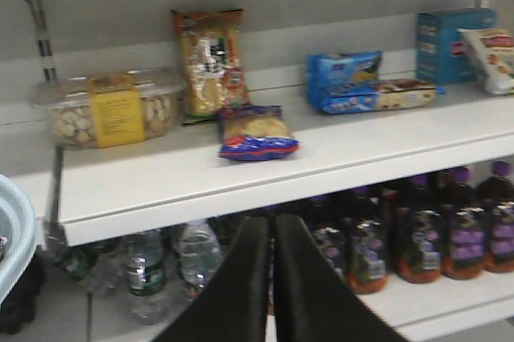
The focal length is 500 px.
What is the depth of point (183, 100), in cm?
88.4
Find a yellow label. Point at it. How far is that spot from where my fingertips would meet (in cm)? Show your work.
Where the fingertips would meet: at (268, 253), depth: about 12.0 cm
Yellow label: at (115, 101), depth: about 77.1 cm
Forward = object depth - fingertip depth = 77.1 - 12.0 = 65.1 cm
Right of the fingertips: about -23.6 cm
Down from the fingertips: about -7.5 cm
Straight-line distance = sqrt(forward^2 + right^2 + down^2) = sqrt(65.1^2 + (-23.6)^2 + (-7.5)^2) = 69.7 cm
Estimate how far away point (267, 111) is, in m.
0.833
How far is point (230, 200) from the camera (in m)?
0.663
